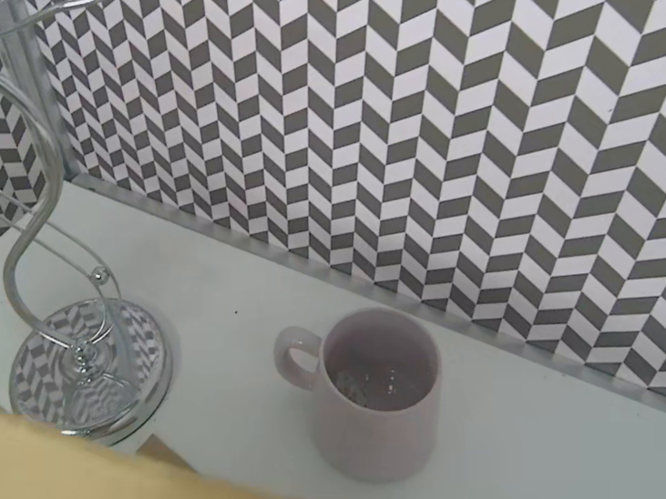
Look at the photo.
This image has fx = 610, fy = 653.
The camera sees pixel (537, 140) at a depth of 47.5 cm.
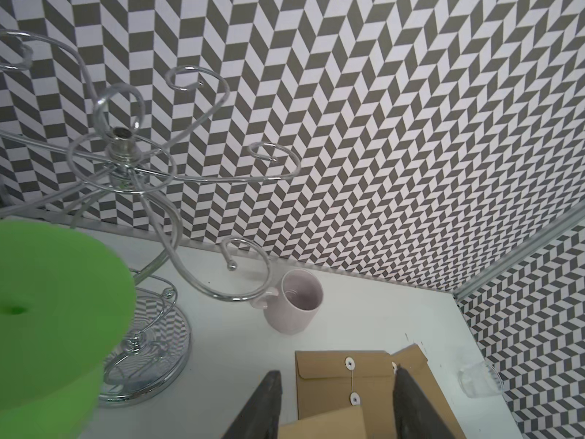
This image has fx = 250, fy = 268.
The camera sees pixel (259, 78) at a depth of 38.0 cm.
